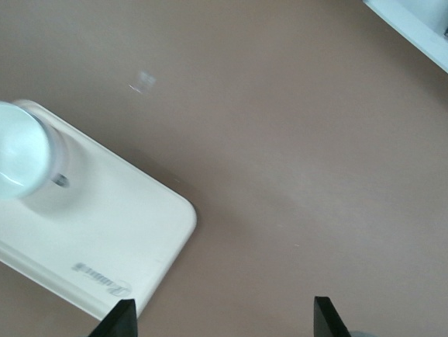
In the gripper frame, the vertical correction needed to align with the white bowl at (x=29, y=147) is 9.9cm up.
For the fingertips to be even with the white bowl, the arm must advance 25.3cm.
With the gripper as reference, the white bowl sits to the left.
